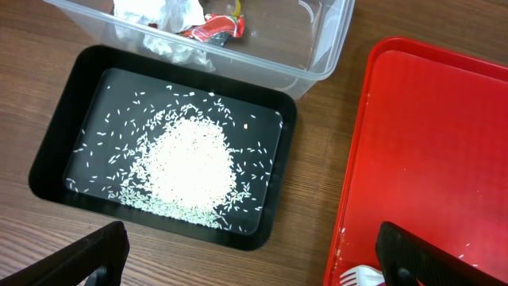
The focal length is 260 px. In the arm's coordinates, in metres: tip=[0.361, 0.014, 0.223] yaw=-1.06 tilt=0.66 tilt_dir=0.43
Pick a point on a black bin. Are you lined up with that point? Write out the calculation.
Black bin: pixel (48, 151)
Going straight down, the gripper lands at: (241, 207)
Gap right in the image ≈ -0.227 m
Gap up in the image ≈ 0.063 m
Image right, in the arm's axes = (cos(yaw), sin(yaw)) = (cos(-1.06), sin(-1.06)) = (0.489, -0.872)
Image up, in the arm's axes = (-sin(yaw), cos(yaw)) = (0.872, 0.489)
Move = gap right × image right + gap up × image up = -0.227 × (0.489, -0.872) + 0.063 × (0.872, 0.489) = (-0.056, 0.229) m
Goal = tip + move = (0.361, 0.014) + (-0.056, 0.229) = (0.305, 0.243) m
Distance to move = √((-0.056)² + 0.229²) = 0.236 m
Lined up (within 0.02 m)? 0.236 ≥ 0.02, so no
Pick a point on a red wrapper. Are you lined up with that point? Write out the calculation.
Red wrapper: pixel (214, 28)
Going straight down, the gripper lands at: (241, 207)
Gap right in the image ≈ -0.041 m
Gap up in the image ≈ 0.232 m
Image right, in the arm's axes = (cos(yaw), sin(yaw)) = (cos(-1.06), sin(-1.06)) = (0.489, -0.872)
Image up, in the arm's axes = (-sin(yaw), cos(yaw)) = (0.872, 0.489)
Move = gap right × image right + gap up × image up = -0.041 × (0.489, -0.872) + 0.232 × (0.872, 0.489) = (0.182, 0.149) m
Goal = tip + move = (0.361, 0.014) + (0.182, 0.149) = (0.543, 0.163) m
Distance to move = √(0.182² + 0.149²) = 0.235 m
Lined up (within 0.02 m)? 0.235 ≥ 0.02, so no
